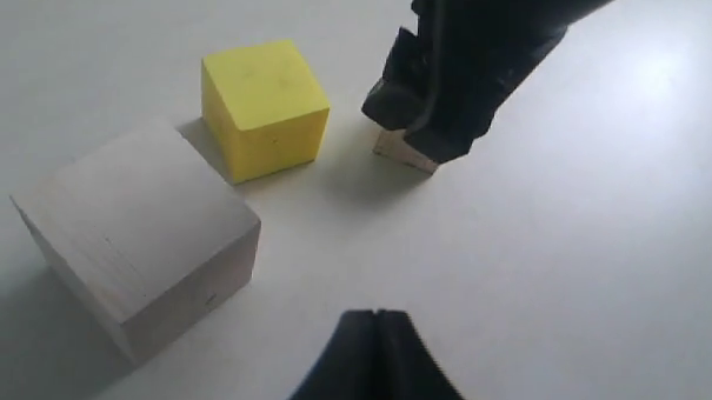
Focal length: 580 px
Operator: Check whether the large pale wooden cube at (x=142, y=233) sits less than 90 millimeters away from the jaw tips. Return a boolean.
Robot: False
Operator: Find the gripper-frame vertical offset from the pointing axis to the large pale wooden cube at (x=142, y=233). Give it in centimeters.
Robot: 3.7 centimeters down.
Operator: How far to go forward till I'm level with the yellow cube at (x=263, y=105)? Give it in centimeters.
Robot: 24.2 centimeters.
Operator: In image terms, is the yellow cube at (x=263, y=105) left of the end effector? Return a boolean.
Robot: True
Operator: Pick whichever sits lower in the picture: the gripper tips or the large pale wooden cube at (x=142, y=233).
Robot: The gripper tips.
